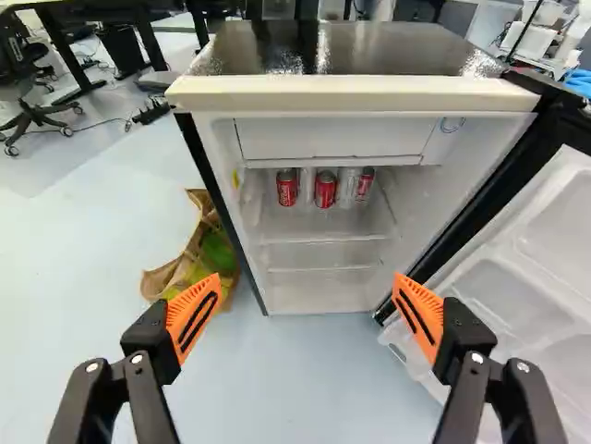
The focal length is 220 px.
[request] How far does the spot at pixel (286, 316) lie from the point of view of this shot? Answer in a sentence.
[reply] From the lens, the spot at pixel (286, 316) is about 86.9cm away.
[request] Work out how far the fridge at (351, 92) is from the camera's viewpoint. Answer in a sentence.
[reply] Relative to the camera, the fridge at (351, 92) sits at a depth of 23.7cm.
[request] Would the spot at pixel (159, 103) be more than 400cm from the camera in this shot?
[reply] No.
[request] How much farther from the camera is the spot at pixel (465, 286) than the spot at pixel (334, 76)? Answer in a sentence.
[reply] The difference in camera distance, the spot at pixel (465, 286) minus the spot at pixel (334, 76), is 12.6cm.
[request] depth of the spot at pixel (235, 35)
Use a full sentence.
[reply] The distance from the camera to the spot at pixel (235, 35) comes out to 37.0cm.
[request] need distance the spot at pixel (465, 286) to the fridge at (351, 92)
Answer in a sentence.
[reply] The fridge at (351, 92) lies at a distance from the spot at pixel (465, 286) of about 37.1cm.
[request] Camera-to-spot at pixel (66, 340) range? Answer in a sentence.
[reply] From the viewpoint of this photo, the spot at pixel (66, 340) is 79.1cm away.
